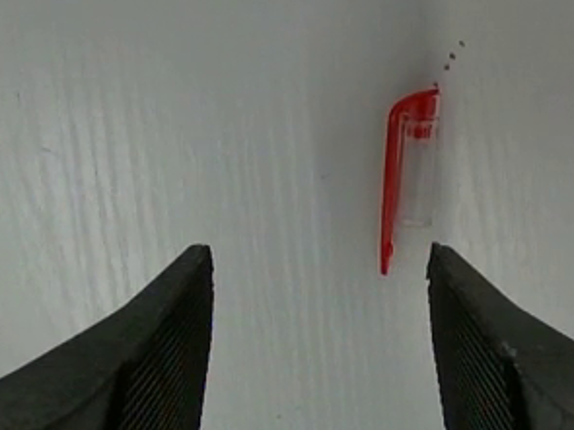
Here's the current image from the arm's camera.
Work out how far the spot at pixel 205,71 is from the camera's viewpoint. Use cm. Depth: 20 centimeters.
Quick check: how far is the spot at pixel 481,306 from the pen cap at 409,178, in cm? It comes to 10 centimeters.
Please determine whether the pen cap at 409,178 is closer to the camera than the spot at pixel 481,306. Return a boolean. False
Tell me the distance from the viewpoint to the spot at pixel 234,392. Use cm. Estimated at 22 centimeters.
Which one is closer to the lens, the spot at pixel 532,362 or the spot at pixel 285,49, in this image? The spot at pixel 532,362 is closer to the camera.
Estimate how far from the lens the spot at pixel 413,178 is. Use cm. The depth is 20 centimeters.
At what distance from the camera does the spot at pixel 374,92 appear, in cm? 20 centimeters or so.
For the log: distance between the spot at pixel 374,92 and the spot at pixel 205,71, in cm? It comes to 4 centimeters.
